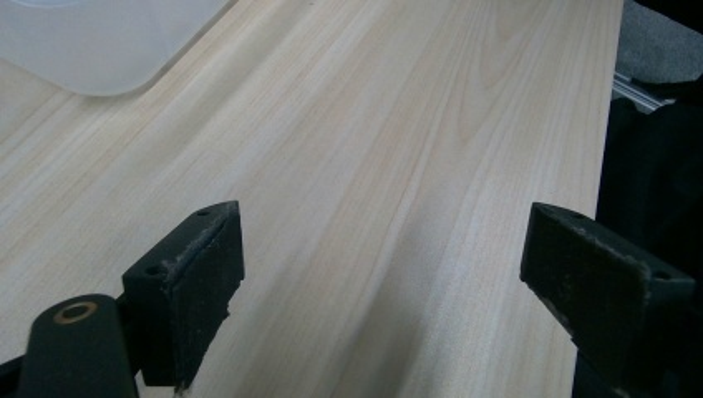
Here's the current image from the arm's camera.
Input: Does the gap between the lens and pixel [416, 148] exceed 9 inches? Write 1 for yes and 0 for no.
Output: 0
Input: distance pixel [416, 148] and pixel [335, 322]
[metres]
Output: Somewhere around 0.083 metres.
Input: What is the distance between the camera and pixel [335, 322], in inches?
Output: Its depth is about 4.9 inches.
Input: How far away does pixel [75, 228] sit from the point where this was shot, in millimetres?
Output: Its depth is about 123 millimetres.
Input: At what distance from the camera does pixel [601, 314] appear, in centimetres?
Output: Depth: 6.3 centimetres.
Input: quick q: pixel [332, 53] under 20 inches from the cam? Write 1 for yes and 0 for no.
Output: 1
